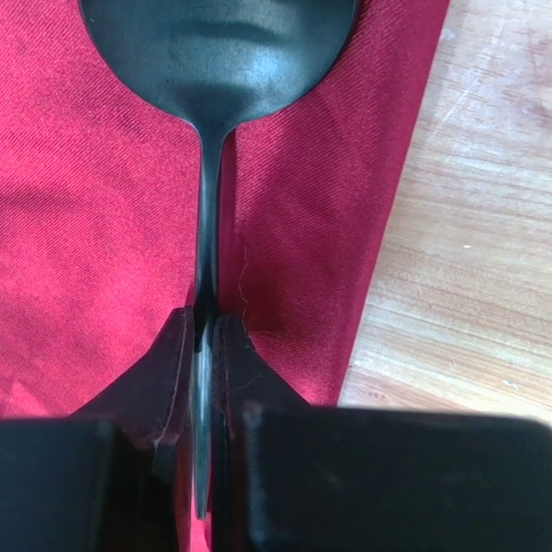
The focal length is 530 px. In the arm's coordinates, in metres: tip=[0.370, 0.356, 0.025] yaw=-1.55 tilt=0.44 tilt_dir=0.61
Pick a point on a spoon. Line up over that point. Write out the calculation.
Spoon: pixel (216, 23)
Where the gripper would land: (203, 310)
Offset right in the picture ~ 0.007 m
Offset up in the picture ~ 0.079 m
Picture right, in the arm's axes = (cos(yaw), sin(yaw)) = (cos(-1.55), sin(-1.55)) = (0.021, -1.000)
Picture up, in the arm's axes = (-sin(yaw), cos(yaw)) = (1.000, 0.021)
Move = offset right * picture right + offset up * picture up = 0.007 * (0.021, -1.000) + 0.079 * (1.000, 0.021) = (0.079, -0.005) m
Goal = tip + move = (0.370, 0.356) + (0.079, -0.005) = (0.449, 0.351) m
Length of the move = sqrt(0.079**2 + (-0.005)**2) = 0.079 m
Lined up to begin with (within 0.02 m)? 0.079 >= 0.02, so no
